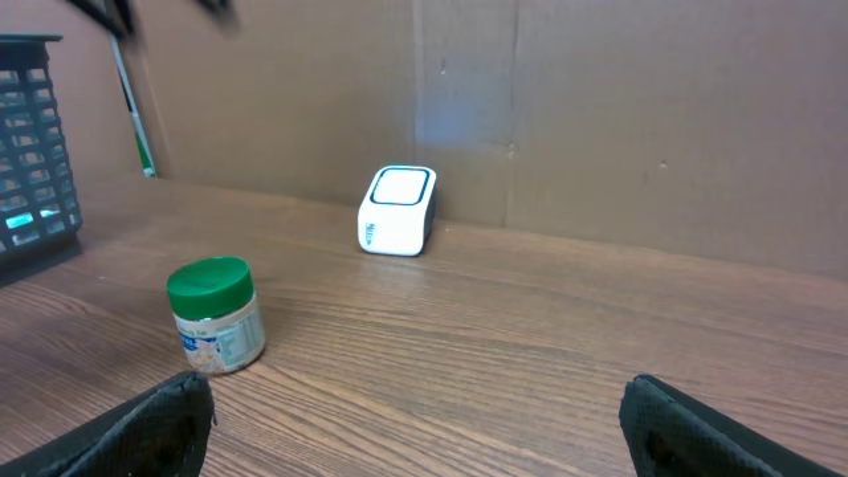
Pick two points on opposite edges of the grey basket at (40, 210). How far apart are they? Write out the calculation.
True size ≈ 26.6 cm
Opposite edges: (40, 35), (40, 252)
Apparent size = 252 - 35 = 217 px
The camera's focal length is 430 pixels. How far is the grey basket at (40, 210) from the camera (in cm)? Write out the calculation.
Distance from the camera = focal length × true size / apparent size = 430 × 26.6 / 217 = 52.7 cm
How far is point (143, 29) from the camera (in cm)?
81.5
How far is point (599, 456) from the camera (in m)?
0.294
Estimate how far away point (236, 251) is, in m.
0.603
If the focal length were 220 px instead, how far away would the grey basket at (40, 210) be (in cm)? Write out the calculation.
Distance from the camera = focal length × true size / apparent size = 220 × 26.6 / 217 = 27.0 cm
